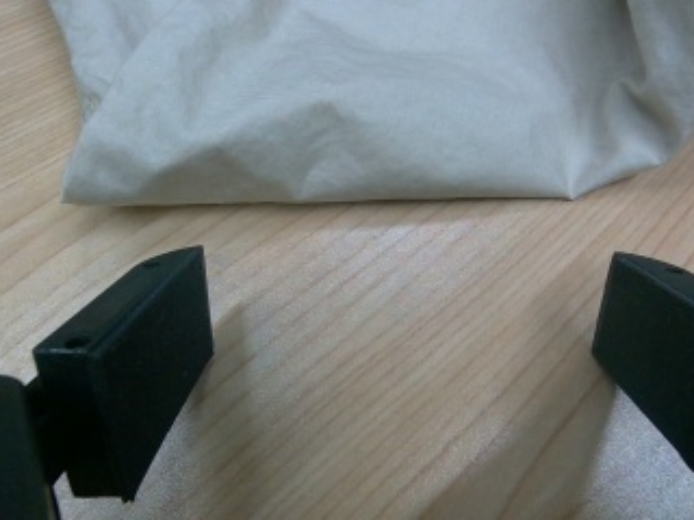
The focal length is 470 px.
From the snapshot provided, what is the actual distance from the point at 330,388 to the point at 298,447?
13 millimetres

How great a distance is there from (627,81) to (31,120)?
0.157 m

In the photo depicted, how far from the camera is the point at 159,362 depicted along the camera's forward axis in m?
0.072

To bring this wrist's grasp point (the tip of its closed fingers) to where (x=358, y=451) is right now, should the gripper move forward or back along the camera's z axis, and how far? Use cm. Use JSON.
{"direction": "back", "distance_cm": 2.1}

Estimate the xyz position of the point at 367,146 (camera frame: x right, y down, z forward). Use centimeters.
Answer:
(0.5, -2.5, 10.5)

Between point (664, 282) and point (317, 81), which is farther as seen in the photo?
point (317, 81)

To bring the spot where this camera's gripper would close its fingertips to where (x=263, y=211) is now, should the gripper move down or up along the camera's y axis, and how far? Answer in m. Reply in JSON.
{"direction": "up", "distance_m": 0.018}

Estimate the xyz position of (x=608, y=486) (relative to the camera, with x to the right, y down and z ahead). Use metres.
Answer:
(0.050, 0.043, 0.087)

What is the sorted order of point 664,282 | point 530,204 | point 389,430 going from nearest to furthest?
1. point 664,282
2. point 389,430
3. point 530,204

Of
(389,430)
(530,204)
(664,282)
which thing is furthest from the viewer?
(530,204)

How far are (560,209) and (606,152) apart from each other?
18 mm

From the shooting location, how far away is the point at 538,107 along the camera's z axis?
11.9 cm

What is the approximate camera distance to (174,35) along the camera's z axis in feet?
0.360

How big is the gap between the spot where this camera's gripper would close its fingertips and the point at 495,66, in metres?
0.065

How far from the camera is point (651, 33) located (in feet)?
0.329

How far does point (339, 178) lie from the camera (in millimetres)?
108

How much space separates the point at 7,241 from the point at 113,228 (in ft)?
0.083

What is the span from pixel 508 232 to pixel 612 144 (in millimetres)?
35

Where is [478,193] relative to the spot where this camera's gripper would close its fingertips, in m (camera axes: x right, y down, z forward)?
(0.018, -0.022, 0.000)

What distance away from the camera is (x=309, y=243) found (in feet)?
0.367

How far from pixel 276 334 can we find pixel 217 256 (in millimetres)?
24

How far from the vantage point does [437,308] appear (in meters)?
0.104

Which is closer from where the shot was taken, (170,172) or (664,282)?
(664,282)

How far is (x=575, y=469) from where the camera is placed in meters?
0.089

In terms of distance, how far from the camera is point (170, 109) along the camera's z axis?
0.104m

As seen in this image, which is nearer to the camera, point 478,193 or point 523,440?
point 523,440

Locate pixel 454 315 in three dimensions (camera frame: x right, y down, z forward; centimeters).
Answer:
(2.4, 1.2, 10.3)
